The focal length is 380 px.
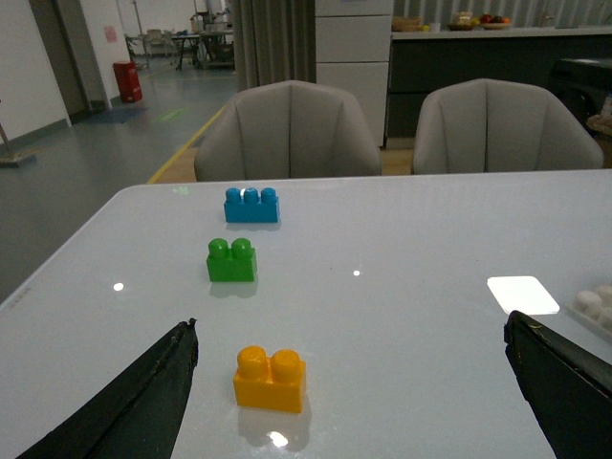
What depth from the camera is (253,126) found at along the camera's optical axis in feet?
3.402

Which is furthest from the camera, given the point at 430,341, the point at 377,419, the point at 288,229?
the point at 288,229

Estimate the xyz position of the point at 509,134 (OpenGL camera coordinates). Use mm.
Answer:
(549, 272, -1025)

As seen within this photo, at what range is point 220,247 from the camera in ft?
1.724

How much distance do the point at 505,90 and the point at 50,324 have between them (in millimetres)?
1145

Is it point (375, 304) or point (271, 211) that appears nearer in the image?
point (375, 304)

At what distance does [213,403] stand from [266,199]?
1.251 feet

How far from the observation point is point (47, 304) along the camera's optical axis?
524 millimetres

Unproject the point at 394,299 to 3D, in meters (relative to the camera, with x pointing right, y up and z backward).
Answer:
(0.117, -0.086, -0.507)

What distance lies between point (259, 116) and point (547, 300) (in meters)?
0.808

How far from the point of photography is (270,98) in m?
1.030

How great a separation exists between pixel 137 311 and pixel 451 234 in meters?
0.506

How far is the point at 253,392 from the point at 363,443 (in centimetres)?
10.9

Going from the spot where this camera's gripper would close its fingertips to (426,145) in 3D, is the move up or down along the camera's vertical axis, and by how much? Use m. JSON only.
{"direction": "up", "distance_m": 0.247}

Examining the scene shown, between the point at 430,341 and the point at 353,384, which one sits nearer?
the point at 353,384

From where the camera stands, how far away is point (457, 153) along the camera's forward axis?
1031mm

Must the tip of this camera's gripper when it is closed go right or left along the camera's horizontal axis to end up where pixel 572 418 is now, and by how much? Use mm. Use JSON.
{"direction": "right", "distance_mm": 46}

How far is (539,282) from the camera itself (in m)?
0.524

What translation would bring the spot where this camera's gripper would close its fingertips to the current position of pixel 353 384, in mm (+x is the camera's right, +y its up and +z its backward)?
(39, -132, -288)

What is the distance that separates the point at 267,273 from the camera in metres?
0.566

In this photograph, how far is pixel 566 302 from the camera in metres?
0.484

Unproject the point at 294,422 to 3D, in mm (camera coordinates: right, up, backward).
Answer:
(-11, -175, -355)

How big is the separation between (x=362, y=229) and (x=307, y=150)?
0.442 m

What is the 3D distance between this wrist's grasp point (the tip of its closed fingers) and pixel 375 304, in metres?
0.411

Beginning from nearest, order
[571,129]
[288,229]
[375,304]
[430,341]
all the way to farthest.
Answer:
[430,341] → [375,304] → [288,229] → [571,129]

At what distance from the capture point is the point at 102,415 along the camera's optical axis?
0.068 metres

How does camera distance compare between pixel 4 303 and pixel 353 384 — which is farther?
pixel 4 303
